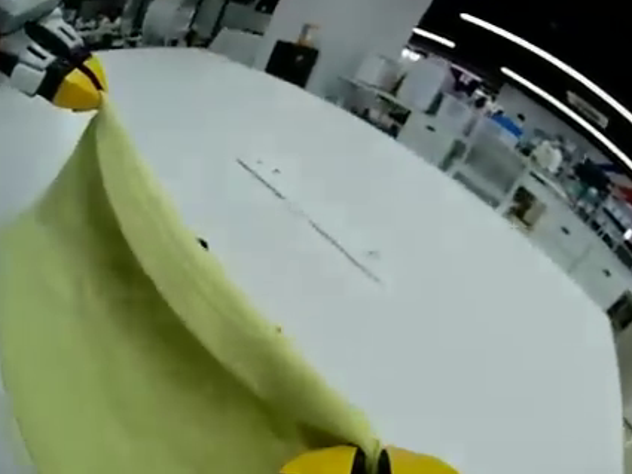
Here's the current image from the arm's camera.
closer: the point at column 317, row 132 or the point at column 423, row 381 = point at column 423, row 381
closest between the point at column 427, row 78 and the point at column 400, row 403 = point at column 400, row 403
distance between the point at column 427, row 78 and the point at column 317, row 132 (centimeters) = 187.0
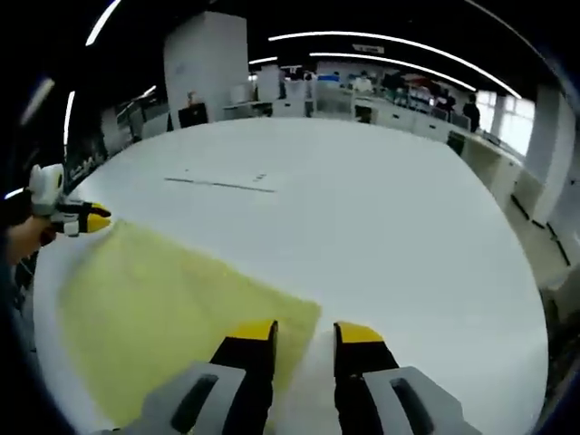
closer: the point at column 190, row 330 or the point at column 439, row 130 = point at column 190, row 330
closest between the point at column 321, row 241 and the point at column 372, row 340 = point at column 372, row 340
distance between the point at column 439, row 130 and the point at column 372, row 340 (centimeters) = 222.9
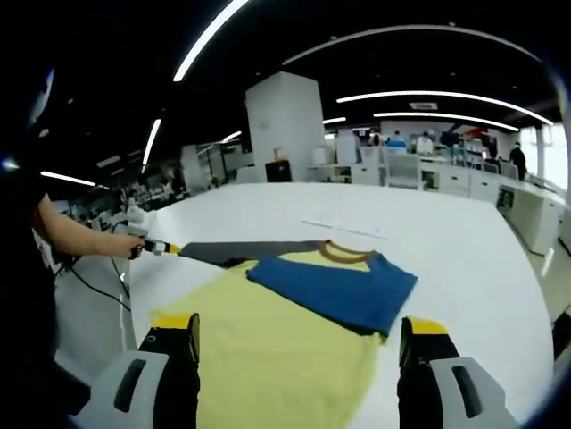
closer: the point at column 175, row 270 or the point at column 322, row 290 = point at column 322, row 290
closest between the point at column 353, row 328 and the point at column 415, row 260 = point at column 353, row 328
distance between the point at column 415, row 260 and the point at column 324, row 281 (centimeters) = 20.3
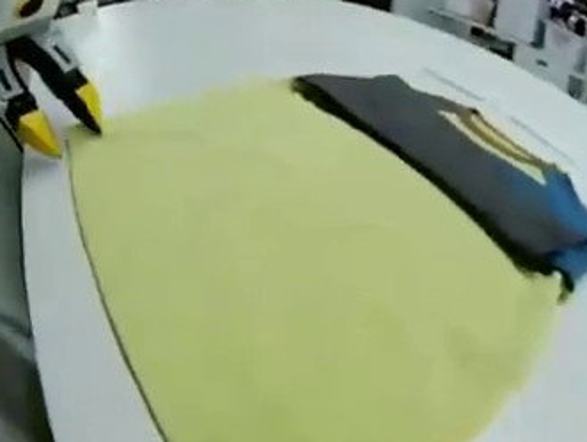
closer: the point at column 148, row 414 or the point at column 313, row 318 = point at column 148, row 414
closest between the point at column 178, row 142 and the point at column 515, row 384 = point at column 515, row 384
distance between the point at column 313, row 318 and the point at column 515, row 384 (centimeters) = 10.8
